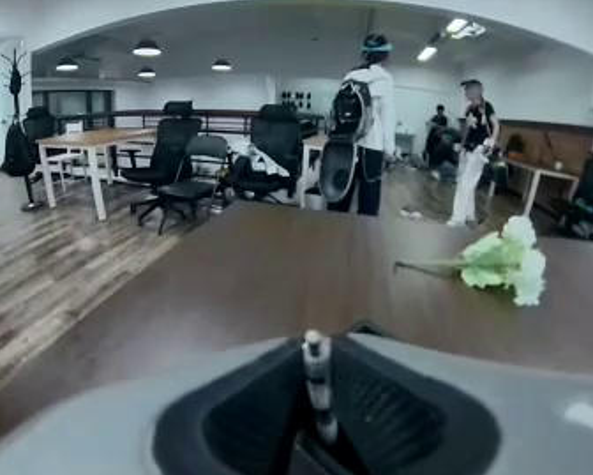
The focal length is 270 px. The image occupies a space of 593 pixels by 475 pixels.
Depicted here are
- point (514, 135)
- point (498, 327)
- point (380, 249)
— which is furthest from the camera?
point (514, 135)

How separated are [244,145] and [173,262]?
1.940 metres

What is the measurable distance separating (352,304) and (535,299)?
346 mm

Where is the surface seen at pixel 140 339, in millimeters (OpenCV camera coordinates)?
(-201, 135, 313)

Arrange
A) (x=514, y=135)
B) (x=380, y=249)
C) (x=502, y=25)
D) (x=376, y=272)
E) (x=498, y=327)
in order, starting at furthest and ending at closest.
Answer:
(x=514, y=135)
(x=502, y=25)
(x=380, y=249)
(x=376, y=272)
(x=498, y=327)

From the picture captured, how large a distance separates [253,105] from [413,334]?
5.410 metres

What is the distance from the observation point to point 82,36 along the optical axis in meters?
2.598

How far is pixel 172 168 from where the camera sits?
2.419 meters

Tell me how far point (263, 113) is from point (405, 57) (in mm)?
3935

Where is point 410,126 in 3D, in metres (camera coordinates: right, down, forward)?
(2.375, -2.291, 4.960)

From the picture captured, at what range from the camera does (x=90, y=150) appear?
204.3cm

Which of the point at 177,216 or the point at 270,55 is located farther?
the point at 270,55

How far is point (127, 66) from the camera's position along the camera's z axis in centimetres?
449.3

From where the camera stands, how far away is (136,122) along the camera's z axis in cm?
448.3

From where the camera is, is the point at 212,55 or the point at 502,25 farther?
the point at 212,55

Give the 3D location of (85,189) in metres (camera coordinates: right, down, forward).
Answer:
(-2.911, -0.586, 3.107)

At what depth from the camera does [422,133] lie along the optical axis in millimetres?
4963

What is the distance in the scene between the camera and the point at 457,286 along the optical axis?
0.444 metres

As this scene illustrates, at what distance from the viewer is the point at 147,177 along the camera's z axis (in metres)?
2.196

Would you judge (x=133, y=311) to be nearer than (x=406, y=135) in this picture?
Yes

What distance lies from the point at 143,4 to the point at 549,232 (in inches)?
230.58

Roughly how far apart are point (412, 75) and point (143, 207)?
533.8 cm

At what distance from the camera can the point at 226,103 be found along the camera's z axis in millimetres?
4909
